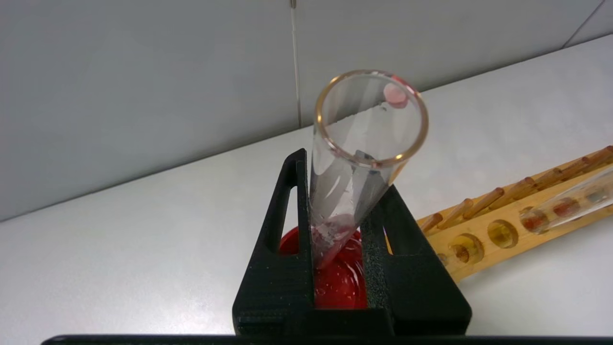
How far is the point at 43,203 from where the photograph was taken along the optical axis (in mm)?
344

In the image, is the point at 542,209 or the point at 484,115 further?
the point at 484,115

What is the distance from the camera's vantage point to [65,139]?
282 millimetres

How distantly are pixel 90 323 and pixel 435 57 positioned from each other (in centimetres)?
46.7

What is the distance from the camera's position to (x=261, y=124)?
364 mm

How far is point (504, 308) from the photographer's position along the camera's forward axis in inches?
11.17

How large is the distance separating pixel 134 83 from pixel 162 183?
0.434ft

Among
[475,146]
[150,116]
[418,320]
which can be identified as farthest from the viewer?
[475,146]

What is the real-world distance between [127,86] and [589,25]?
57.4 centimetres

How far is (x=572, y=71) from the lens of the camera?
16.38 inches

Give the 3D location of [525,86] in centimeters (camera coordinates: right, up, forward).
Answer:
(29.5, 11.2, 40.6)

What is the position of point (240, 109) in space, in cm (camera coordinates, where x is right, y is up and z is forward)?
(-6.8, 6.6, 33.1)

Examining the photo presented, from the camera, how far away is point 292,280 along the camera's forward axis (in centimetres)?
7.5

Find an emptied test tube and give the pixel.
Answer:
(357, 157)

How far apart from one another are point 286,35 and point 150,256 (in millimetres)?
259

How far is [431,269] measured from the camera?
76mm

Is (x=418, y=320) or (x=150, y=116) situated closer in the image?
(x=418, y=320)

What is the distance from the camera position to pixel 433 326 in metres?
0.066
